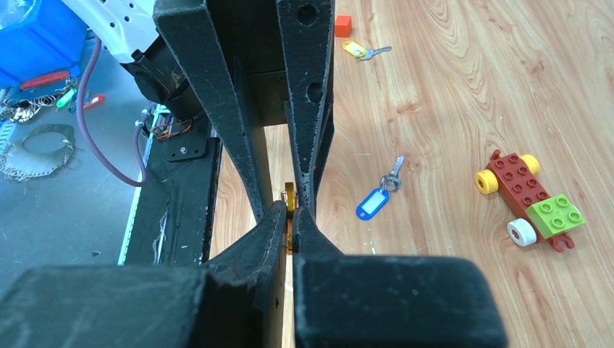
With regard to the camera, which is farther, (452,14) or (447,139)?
(452,14)

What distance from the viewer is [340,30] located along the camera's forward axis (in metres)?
0.529

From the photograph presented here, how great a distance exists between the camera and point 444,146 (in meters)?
0.402

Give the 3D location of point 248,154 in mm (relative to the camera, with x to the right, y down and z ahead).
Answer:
(-26, -8, 147)

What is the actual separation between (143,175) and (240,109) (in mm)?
417

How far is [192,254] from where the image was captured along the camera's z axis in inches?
16.31

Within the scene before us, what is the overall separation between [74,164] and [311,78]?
58.2 cm

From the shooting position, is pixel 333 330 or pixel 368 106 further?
pixel 368 106

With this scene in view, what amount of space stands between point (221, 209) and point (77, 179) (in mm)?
288

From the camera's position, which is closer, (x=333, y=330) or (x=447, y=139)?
(x=333, y=330)

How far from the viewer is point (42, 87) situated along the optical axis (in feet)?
2.207

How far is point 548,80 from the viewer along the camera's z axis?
0.411 metres

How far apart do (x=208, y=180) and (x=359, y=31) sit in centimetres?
35.9

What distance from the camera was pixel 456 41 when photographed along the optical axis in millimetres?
478

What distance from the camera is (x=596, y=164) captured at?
350 millimetres

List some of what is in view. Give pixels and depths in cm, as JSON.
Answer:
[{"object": "car", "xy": [532, 199], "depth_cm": 31.8}, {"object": "orange cube", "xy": [343, 25], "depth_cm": 52.2}]

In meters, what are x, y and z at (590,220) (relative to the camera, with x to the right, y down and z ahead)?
(0.303, 0.051, 0.325)

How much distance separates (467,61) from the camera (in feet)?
1.497
